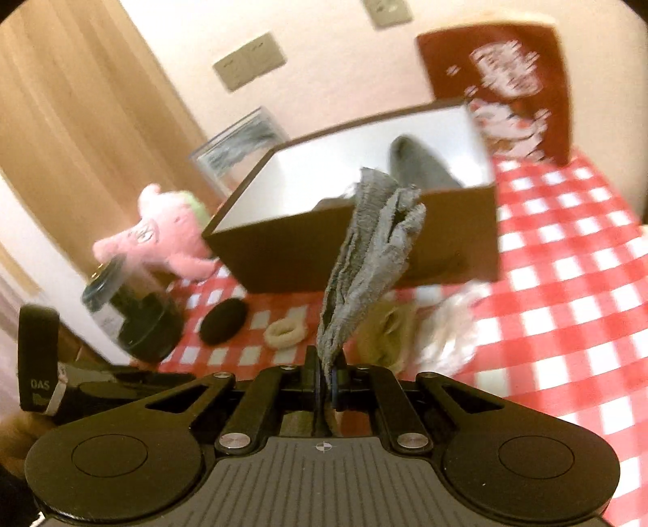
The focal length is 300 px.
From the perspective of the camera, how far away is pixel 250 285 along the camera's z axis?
41.2 centimetres

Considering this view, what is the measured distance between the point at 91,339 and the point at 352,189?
0.536 meters

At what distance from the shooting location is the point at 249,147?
619 millimetres

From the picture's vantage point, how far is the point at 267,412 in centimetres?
6.8

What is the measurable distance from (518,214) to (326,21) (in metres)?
0.534

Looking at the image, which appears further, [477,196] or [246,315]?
[246,315]

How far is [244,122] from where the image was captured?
606mm

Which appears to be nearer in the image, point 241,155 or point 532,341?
point 532,341

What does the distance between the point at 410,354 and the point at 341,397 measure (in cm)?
19.4

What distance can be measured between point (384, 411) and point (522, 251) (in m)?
0.305

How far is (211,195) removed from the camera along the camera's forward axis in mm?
726

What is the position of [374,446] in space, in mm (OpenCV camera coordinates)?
(11, 34, 55)

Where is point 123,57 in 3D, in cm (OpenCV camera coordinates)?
(-46.9, -52.5, 44.6)

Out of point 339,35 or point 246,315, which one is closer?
point 246,315

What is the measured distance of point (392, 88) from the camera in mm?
552

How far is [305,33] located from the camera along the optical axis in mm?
487

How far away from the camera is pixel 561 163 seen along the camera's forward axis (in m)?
0.321

